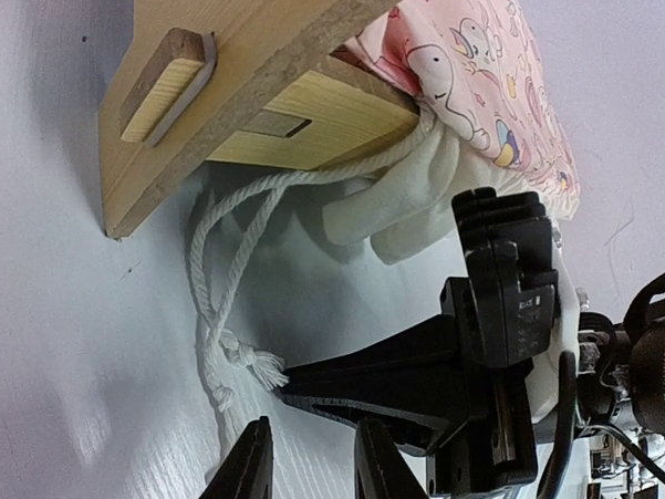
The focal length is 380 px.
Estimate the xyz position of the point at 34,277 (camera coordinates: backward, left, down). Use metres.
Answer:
(-0.105, 0.106, 0.010)

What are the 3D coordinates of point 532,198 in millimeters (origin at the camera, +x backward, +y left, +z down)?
(-90, -53, -13)

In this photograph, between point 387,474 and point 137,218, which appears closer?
point 387,474

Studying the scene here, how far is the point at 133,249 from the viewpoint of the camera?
5.41 inches

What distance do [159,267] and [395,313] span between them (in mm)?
163

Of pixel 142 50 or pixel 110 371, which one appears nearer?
pixel 142 50

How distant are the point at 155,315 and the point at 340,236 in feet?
0.30

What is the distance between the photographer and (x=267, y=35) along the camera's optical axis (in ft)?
0.20

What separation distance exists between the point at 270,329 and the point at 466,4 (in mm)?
183

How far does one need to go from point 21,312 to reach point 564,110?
871 millimetres

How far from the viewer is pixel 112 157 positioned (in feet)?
0.39

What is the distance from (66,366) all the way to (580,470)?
0.92 meters

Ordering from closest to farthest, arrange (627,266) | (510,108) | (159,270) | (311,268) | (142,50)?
(142,50), (159,270), (510,108), (311,268), (627,266)

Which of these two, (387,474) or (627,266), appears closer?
(387,474)

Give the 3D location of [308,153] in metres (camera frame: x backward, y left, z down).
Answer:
(-0.134, 0.009, -0.035)

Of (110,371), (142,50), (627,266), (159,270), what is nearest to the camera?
(142,50)

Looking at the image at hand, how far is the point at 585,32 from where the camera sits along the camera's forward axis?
0.58m

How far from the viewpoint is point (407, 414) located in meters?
0.14

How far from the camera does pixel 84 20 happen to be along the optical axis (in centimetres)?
13.8

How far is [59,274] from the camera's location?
0.369ft

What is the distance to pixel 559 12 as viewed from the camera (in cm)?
60.7

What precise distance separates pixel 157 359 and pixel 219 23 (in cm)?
12.0

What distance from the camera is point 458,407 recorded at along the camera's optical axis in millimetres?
131
